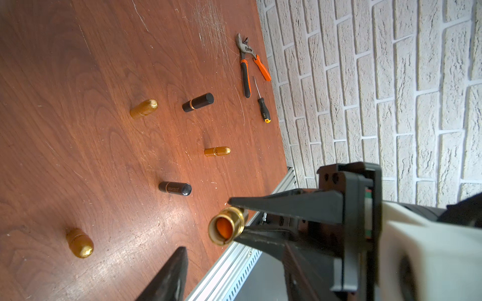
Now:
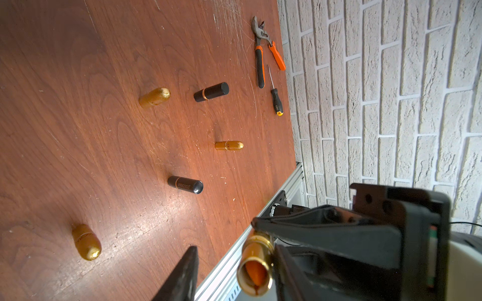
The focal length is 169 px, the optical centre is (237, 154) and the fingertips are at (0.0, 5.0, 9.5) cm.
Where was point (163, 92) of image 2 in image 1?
[151, 103]
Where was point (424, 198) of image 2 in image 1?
[361, 168]
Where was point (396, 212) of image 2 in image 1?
[340, 181]
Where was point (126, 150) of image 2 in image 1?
[118, 158]
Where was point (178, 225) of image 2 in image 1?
[170, 229]
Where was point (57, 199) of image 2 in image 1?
[53, 204]
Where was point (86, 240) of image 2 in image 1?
[79, 240]
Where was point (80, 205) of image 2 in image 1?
[74, 209]
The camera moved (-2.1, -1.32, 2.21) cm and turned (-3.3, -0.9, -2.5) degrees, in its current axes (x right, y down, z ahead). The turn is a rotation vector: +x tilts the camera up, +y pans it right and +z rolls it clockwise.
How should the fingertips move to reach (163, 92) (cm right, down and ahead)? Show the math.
Same point in image 1: (151, 103)
Lens distortion: small
Corrected for the turn = (151, 103) rotated by (3.3, 0.9, 2.5) degrees = (155, 89)
Shift in x = 155 - 163 = -8 px, too small to triangulate
Estimated depth ≈ 23.0 cm
Right of the camera ≈ -10.0 cm
Down from the camera ≈ -8.0 cm
From the fingertips = (right, down, depth) - fingertips = (-10.0, -8.0, 23.0) - (0.0, 5.0, 9.5) = (-10.0, -13.0, 13.5) cm
Would the fingertips close on that exact spot? no
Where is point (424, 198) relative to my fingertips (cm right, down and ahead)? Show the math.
Same point in image 1: (361, 168)
Lens distortion: small
Corrected for the turn = (361, 168) rotated by (3.3, 0.9, 2.5) degrees = (364, 164)
Shift in x = 364 - 424 = -60 px
Pixels from centre = 364 - 237 = 127 px
Depth = (focal length * move right - pixels from centre * move ahead) / shift = (169 * (-2.1) - 127 * 2.21) / (-60) = (-354.9 - 280.67) / (-60) = -635.57 / (-60) = 10.6 cm
Right of the camera ≈ 11.8 cm
Down from the camera ≈ 2.5 cm
From the fingertips = (right, down, depth) - fingertips = (11.8, 2.5, 10.6) - (0.0, 5.0, 9.5) = (11.8, -2.5, 1.1) cm
Would the fingertips close on that exact spot? no
